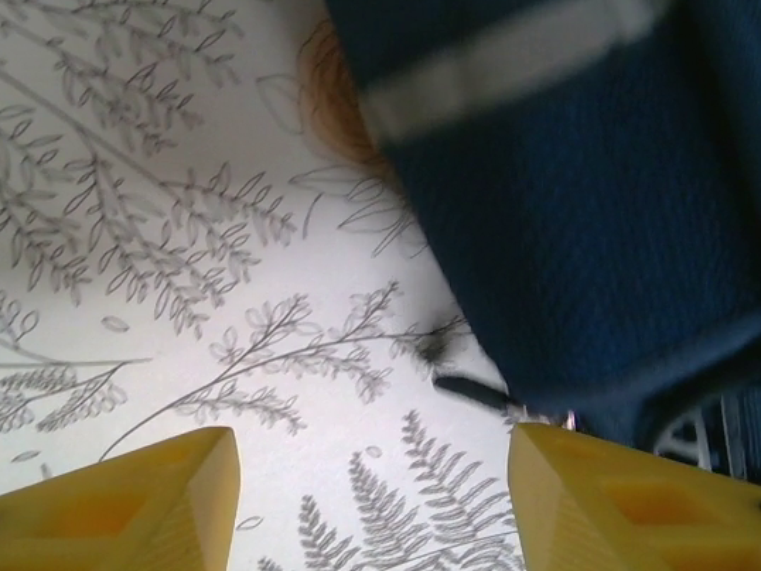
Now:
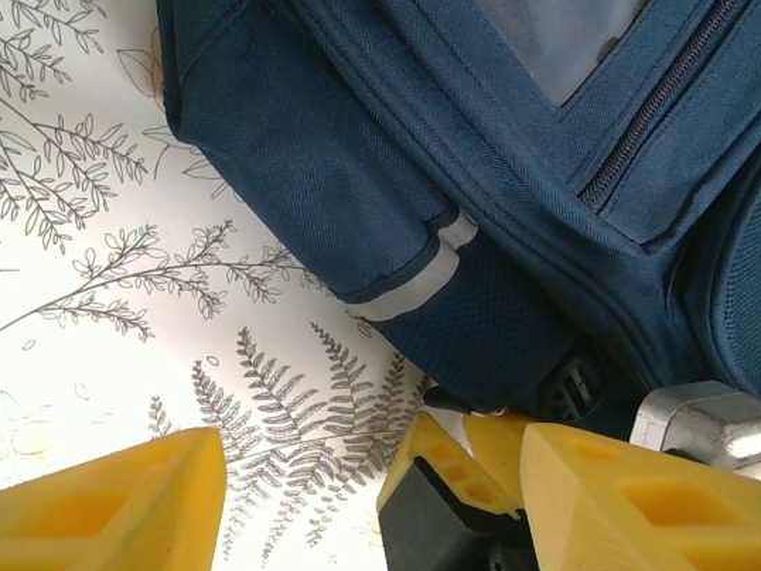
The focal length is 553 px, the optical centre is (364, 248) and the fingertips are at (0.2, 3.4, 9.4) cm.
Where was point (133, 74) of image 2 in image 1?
[277, 106]
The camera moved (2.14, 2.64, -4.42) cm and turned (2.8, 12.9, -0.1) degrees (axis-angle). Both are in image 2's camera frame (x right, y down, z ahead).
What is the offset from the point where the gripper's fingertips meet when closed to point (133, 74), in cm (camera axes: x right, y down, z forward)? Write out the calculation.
In image 1: (277, 106)
Lens distortion: small
With the camera's turn undone = (277, 106) rotated by (-2.8, -12.9, 0.1) degrees = (144, 126)
Shift in y = 126 - 74 = 52 px
Pixels from centre = 126 - 248 = -122 px
Depth = (focal length * move down - pixels from centre * move ahead) / shift = (553 * 2.64 - (-122) * (-4.42)) / 52 = (1459.92 - 539.24) / 52 = 920.68 / 52 = 17.7 cm
Right of the camera = (x - centre x) * depth / focal length = (133 - 364) * 17.7 / 553 = -7.4 cm
Down from the camera = (y - centre y) * depth / focal length = (74 - 248) * 17.7 / 553 = -5.6 cm
Offset = (right, down, depth) - fingertips = (-7.4, -5.6, 17.7) - (0.2, 3.4, 9.4) = (-7.6, -9.0, 8.3) cm
Between the fingers? no
